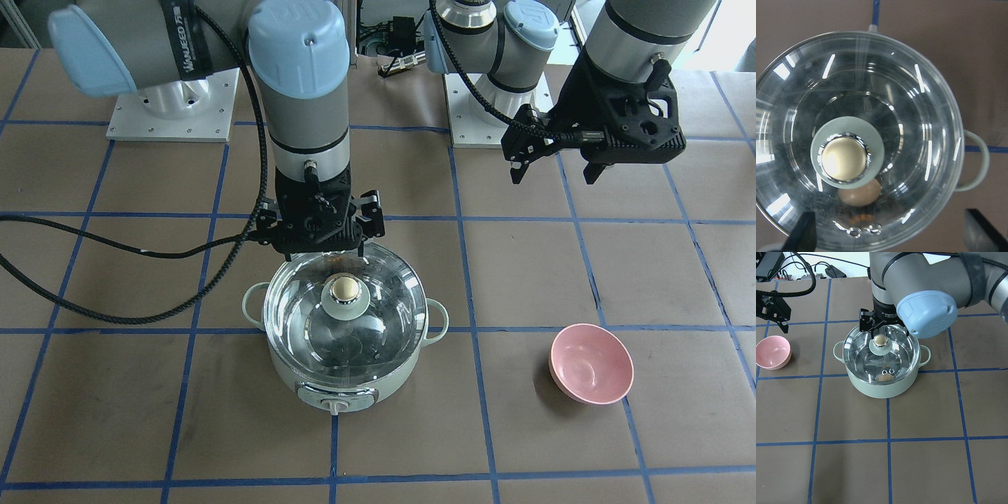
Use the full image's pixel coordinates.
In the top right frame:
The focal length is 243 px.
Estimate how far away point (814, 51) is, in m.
0.258
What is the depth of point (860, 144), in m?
0.200
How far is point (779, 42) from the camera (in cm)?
38.4
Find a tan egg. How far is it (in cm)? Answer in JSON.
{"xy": [859, 192], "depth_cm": 32.1}
